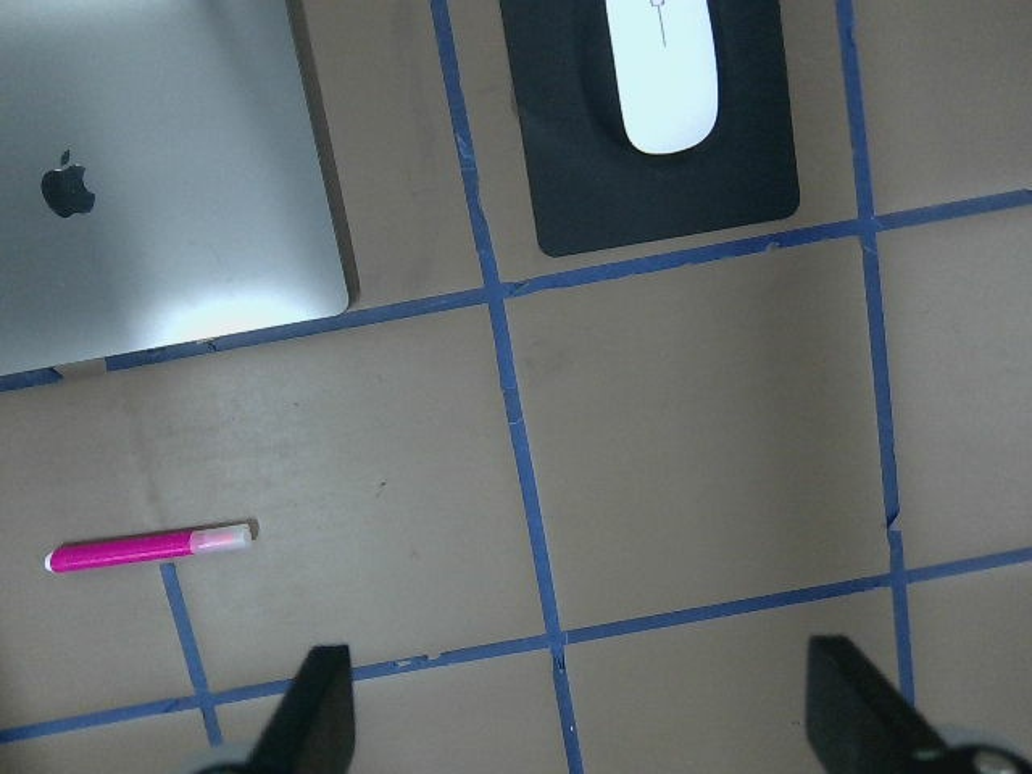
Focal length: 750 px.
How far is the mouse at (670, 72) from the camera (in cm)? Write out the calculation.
Real size ≈ 5.9 cm
Opposite edges: (617, 80), (716, 66)
Size in pixels = √((716 − 617)² + (80 − 66)²) = 100 px
Depth = focal length × real size / size in pixels = 750 × 5.9 / 100 = 44.2 cm
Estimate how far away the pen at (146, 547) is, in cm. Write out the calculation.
Real size ≈ 13.7 cm
Opposite edges: (43, 561), (250, 535)
Size in pixels = √((250 − 43)² + (561 − 535)²) = 209 px
Depth = focal length × real size / size in pixels = 750 × 13.7 / 209 = 49.2 cm
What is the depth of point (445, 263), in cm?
47.1
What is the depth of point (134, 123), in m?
0.45
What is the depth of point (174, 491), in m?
0.49
